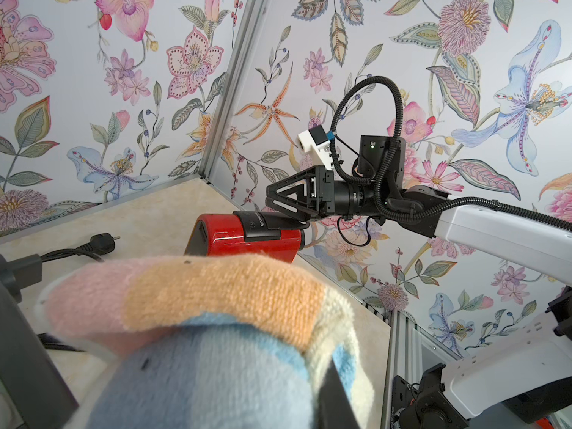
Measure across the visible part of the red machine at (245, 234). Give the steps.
True size ≈ 19.6 cm
Opposite edges: (193, 231), (304, 239)
Apparent size = √((304 - 193)² + (239 - 231)²) = 111 px
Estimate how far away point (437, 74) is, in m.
0.559
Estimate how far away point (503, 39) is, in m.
0.502
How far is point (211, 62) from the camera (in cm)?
64.2
